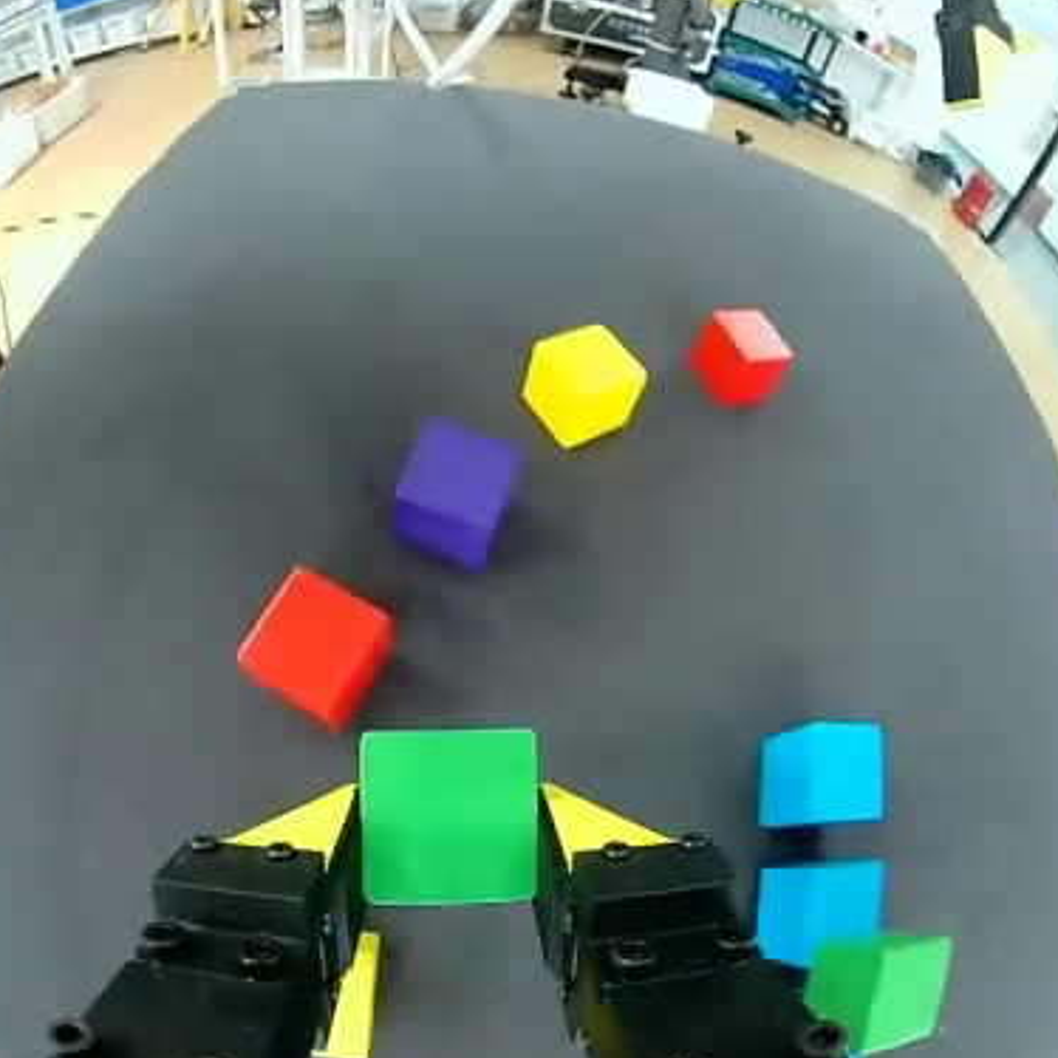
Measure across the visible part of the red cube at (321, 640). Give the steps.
Actual span ≈ 3.3 cm
Edge pixels: (285, 700), (352, 591)
Apparent span = √((352 - 285)² + (700 - 591)²) = 128 px
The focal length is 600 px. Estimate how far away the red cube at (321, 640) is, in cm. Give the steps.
Distance from the camera = focal length × actual span / apparent span = 600 × 3.3 / 128 = 15.5 cm
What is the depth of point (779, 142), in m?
2.257
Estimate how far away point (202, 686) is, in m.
0.167
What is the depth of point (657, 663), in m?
0.185
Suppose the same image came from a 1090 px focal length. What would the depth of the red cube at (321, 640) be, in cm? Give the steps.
Distance from the camera = focal length × actual span / apparent span = 1090 × 3.3 / 128 = 28.1 cm
